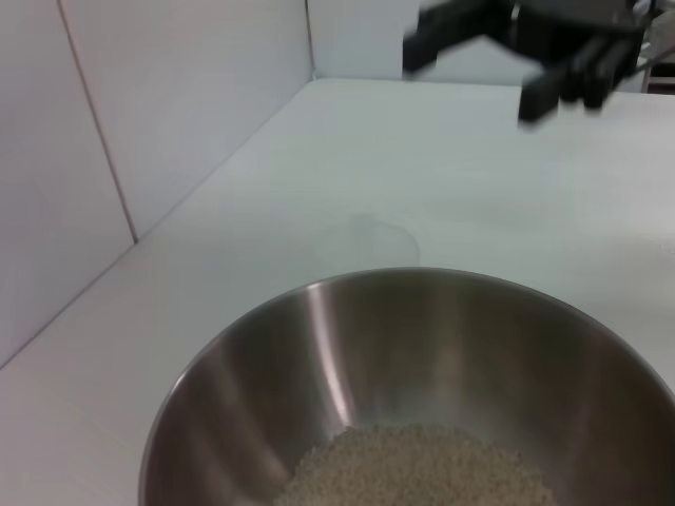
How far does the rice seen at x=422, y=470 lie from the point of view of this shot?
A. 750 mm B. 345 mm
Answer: B
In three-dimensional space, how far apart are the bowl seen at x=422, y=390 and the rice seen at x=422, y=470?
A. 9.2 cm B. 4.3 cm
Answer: B
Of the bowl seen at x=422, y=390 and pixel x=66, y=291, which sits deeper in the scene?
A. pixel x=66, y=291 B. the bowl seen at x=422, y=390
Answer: A
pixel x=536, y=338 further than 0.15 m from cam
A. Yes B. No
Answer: A
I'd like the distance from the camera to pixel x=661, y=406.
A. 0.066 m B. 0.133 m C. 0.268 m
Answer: C
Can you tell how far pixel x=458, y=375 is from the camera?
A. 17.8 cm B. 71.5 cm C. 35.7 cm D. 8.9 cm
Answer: C
